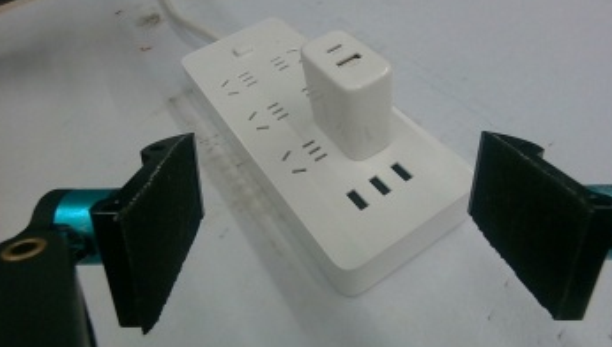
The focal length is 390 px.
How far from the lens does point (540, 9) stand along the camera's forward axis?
318 mm

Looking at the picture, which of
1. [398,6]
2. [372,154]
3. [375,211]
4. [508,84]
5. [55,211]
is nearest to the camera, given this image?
[55,211]

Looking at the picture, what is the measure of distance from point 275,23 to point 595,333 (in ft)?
0.905

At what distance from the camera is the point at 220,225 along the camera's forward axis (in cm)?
22.4

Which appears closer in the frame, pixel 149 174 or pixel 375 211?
pixel 149 174

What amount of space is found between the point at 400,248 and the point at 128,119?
0.234 metres

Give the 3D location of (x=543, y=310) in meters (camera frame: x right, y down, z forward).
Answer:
(0.106, 0.061, 0.170)

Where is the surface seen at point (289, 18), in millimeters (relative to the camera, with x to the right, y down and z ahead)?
(-16, -146, 365)

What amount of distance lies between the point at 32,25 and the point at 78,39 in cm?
8.9

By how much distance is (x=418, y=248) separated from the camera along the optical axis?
7.41 inches

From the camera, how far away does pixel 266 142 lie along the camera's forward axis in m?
0.221

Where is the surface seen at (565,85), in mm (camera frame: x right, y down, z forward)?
(174, -59, 257)

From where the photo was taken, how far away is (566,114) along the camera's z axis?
0.790 ft

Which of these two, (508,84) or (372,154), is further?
(508,84)

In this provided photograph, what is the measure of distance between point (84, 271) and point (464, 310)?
20.4cm

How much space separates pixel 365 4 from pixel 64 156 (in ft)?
0.944

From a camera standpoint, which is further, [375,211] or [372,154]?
[372,154]

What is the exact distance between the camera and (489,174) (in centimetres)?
10.6

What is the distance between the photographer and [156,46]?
0.365m

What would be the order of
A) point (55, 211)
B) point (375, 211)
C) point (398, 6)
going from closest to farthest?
point (55, 211), point (375, 211), point (398, 6)

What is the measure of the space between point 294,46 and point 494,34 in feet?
0.527

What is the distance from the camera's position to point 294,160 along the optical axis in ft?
0.686

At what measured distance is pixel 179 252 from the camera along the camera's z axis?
9.8 cm
